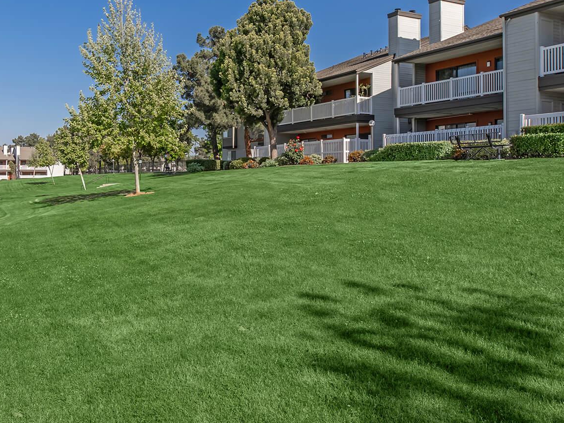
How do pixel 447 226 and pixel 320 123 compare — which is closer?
pixel 447 226

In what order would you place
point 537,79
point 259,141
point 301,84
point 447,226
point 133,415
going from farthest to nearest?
point 259,141 → point 301,84 → point 537,79 → point 447,226 → point 133,415

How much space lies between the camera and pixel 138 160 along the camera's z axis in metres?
17.9

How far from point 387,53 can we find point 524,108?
12.2 m

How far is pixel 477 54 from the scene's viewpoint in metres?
25.4

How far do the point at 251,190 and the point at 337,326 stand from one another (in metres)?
9.01

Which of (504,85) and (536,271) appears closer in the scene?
(536,271)

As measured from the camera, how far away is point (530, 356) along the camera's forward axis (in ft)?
13.7

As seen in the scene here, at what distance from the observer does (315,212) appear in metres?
9.65

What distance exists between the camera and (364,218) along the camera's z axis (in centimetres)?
891

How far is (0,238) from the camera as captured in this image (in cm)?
1063

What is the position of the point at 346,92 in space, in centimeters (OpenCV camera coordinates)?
(384, -765, 3260)

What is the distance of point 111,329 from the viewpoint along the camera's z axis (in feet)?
16.1

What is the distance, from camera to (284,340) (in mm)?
4576

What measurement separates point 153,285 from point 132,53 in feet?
45.5

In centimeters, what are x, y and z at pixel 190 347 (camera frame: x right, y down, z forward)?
(-85, 119, 447)

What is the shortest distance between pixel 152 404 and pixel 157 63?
1638cm

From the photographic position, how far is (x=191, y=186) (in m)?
17.3

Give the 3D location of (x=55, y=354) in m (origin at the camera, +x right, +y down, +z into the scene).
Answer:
(-2.08, 1.30, 4.40)

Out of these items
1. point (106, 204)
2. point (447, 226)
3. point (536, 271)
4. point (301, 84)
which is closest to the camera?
point (536, 271)

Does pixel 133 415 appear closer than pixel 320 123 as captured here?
Yes

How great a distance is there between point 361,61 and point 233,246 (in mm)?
28687

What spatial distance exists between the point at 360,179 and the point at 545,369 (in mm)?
9416
